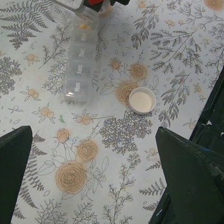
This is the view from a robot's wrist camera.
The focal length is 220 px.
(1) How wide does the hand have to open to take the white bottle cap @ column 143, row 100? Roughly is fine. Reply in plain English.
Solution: A grasp on the white bottle cap @ column 143, row 100 requires a jaw opening of about 4 centimetres.
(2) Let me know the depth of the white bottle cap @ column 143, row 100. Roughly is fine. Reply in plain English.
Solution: Along the camera's viewing axis, the white bottle cap @ column 143, row 100 is 32 centimetres out.
